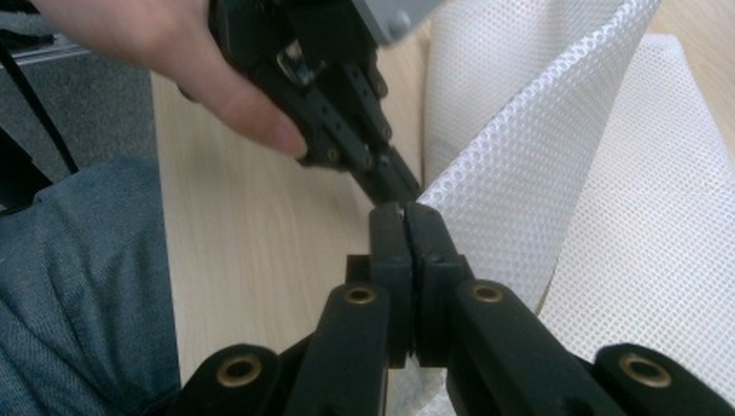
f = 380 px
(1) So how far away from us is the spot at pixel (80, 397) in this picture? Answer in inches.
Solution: 9.5 inches
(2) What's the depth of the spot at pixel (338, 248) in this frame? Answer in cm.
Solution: 23.0 centimeters
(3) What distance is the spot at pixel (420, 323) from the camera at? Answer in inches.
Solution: 3.1 inches
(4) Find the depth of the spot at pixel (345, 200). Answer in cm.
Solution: 24.3 centimeters
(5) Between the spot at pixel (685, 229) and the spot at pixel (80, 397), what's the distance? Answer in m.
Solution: 0.405 meters
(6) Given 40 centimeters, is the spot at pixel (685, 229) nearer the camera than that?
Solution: yep
